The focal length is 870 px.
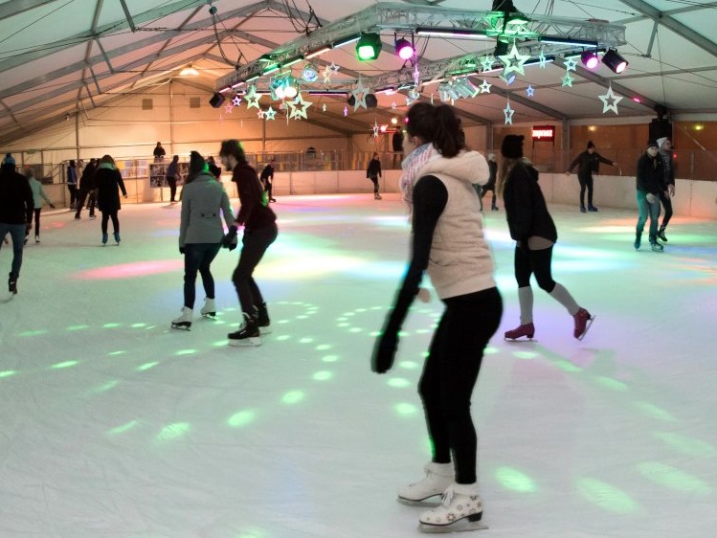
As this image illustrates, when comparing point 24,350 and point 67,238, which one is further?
point 67,238

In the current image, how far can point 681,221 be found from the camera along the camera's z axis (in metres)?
15.9

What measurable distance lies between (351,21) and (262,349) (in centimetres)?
808

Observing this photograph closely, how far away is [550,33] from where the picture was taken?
48.8 ft

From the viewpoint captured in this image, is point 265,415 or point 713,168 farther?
point 713,168

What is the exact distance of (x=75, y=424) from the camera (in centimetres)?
424

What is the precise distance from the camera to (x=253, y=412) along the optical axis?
4.39 metres

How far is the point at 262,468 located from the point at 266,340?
8.50ft

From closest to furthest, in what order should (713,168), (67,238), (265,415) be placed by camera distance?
(265,415), (67,238), (713,168)

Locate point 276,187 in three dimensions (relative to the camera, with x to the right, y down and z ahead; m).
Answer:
(-2.71, -2.70, 28.81)

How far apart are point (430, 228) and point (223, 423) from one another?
1848mm

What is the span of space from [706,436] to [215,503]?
2212 millimetres

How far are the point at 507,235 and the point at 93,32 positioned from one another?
23.9 feet

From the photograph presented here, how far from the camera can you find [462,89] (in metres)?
17.9

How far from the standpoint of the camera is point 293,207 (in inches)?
854

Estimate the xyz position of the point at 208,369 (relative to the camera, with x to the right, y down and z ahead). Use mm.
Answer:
(-914, 609, 5326)

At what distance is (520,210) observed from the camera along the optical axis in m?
5.45

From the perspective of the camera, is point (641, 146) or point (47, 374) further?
point (641, 146)

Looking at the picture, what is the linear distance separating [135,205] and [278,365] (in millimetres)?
19761

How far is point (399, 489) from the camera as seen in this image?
3.32 metres

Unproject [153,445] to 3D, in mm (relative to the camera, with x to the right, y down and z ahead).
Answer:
(-909, 785, 3895)

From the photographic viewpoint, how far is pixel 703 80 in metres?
16.7

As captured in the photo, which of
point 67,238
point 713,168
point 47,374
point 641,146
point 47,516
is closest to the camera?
point 47,516
